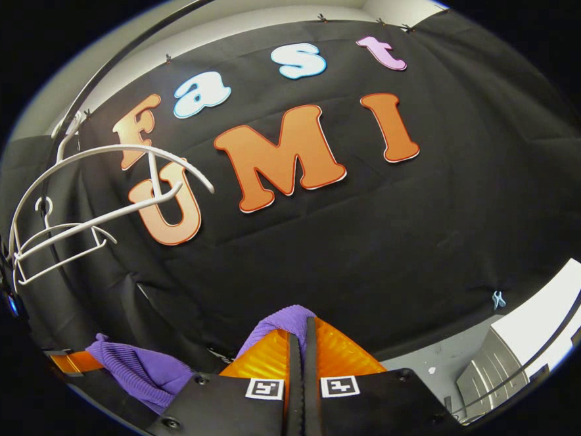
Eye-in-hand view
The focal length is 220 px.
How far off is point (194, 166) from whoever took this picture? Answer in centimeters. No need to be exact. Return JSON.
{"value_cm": 68}
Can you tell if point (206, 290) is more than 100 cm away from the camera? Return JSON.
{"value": false}
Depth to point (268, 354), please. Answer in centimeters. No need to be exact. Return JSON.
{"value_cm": 9}
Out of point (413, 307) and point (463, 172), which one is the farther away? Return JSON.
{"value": "point (413, 307)"}
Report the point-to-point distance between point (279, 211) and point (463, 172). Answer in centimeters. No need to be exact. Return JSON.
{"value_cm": 80}
